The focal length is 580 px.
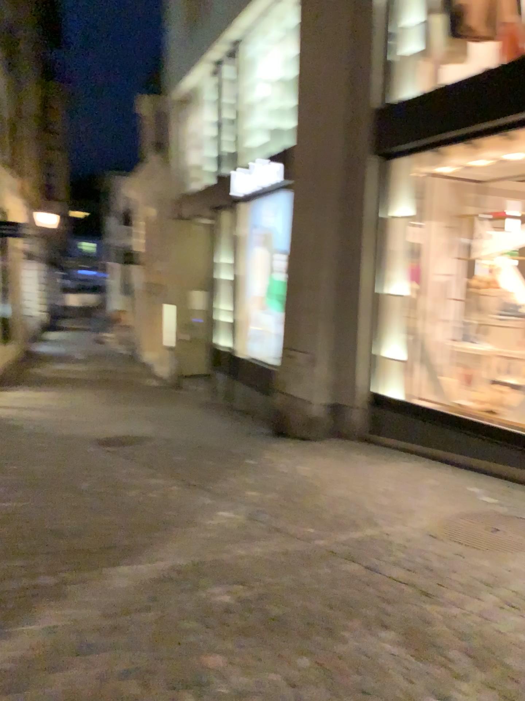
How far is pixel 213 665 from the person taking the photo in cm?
219

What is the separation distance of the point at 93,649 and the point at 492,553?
2208 millimetres

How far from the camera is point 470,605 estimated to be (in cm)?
272

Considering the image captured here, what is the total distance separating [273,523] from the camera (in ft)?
12.5

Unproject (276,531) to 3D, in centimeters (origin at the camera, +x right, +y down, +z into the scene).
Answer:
(9, 118, 365)

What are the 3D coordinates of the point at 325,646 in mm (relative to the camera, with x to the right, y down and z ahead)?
(256, 1213, 2332)

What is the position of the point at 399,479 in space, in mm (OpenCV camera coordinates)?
(1105, 1092, 4672)

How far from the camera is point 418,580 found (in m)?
2.94

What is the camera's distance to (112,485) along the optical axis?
470 centimetres

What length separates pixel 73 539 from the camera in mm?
3502

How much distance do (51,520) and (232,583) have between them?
1.55m

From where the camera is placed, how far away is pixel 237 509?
4.09 m

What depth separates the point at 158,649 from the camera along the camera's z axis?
2.30 metres

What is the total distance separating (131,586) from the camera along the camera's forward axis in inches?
113

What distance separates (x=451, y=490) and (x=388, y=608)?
6.28 feet
